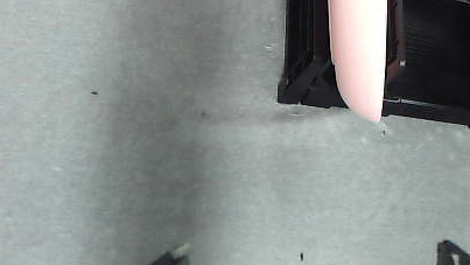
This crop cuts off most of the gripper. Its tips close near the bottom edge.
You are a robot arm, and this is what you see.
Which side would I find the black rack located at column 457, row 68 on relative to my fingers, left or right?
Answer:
right
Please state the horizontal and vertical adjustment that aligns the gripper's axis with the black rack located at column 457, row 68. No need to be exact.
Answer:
right by 12 cm, down by 4 cm
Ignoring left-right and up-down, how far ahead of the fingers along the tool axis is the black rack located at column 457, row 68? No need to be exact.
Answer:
35 cm
